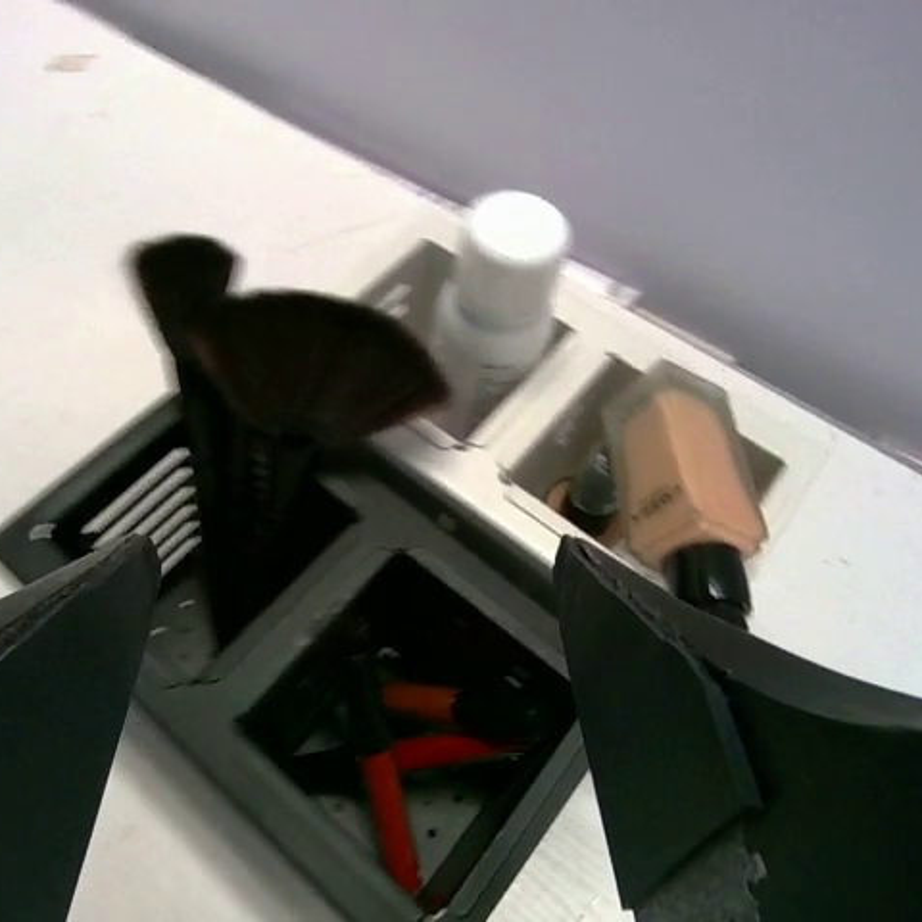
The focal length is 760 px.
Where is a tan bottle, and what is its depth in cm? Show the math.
Location: (690, 513)
Edge pixels: (623, 516), (750, 479)
Span in pixels = sqrt((750 - 623)**2 + (516 - 479)**2) = 132 px
Physical span ~ 4.2 cm
Distance = focal length * physical span / span in pixels = 760 * 4.2 / 132 = 24.2 cm
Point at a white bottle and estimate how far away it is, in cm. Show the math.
Location: (494, 308)
Edge pixels: (438, 303), (553, 328)
Span in pixels = sqrt((553 - 438)**2 + (328 - 303)**2) = 118 px
Physical span ~ 4.3 cm
Distance = focal length * physical span / span in pixels = 760 * 4.3 / 118 = 27.7 cm
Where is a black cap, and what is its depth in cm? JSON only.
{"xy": [703, 575], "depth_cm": 22.3}
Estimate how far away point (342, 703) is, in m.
0.315
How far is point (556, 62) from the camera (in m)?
0.421
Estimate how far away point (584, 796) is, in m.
0.332
